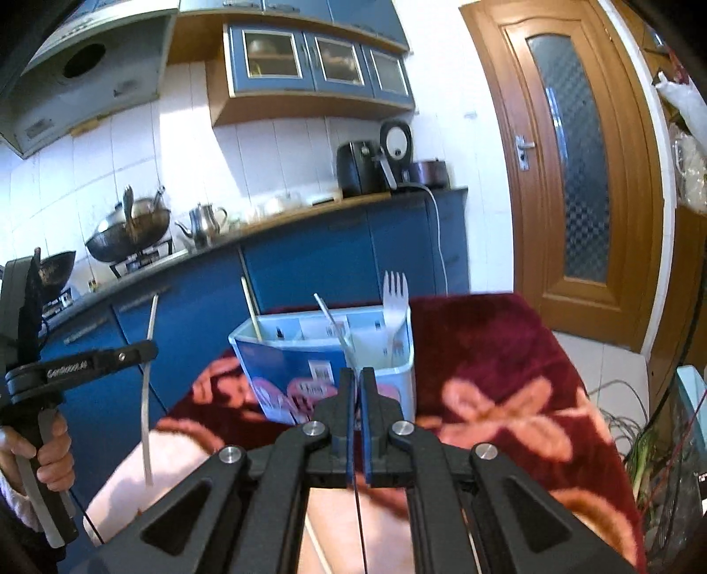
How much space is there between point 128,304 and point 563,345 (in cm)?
172.8

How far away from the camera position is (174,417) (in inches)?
12.46

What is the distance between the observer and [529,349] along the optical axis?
0.313 metres

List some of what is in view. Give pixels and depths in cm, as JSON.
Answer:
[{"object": "white fork", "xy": [395, 296], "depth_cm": 26.4}, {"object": "blue divided holder", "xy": [283, 375], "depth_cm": 24.9}, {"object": "red flowered blanket", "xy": [508, 353], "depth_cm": 32.0}, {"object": "chopstick", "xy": [251, 309], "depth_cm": 31.6}]

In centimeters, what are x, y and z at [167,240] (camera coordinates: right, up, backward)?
(-62.4, 22.0, -72.9)

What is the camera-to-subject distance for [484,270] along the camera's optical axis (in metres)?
1.448

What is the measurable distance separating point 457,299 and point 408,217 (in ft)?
2.210

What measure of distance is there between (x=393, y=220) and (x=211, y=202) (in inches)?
30.53

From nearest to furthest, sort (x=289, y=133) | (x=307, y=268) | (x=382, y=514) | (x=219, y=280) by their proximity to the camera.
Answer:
(x=382, y=514), (x=219, y=280), (x=307, y=268), (x=289, y=133)

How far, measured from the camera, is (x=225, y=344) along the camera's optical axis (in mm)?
677

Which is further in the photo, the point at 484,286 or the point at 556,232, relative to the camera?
the point at 484,286

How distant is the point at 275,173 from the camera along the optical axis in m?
1.151

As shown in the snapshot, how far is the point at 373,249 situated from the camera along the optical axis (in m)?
0.974

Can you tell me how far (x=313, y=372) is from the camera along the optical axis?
0.237 m

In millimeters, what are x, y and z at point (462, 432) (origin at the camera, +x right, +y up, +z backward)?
(106, -124, -232)

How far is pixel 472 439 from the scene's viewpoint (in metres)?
0.219

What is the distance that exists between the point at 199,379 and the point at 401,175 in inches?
51.46

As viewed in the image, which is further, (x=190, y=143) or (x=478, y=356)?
(x=190, y=143)
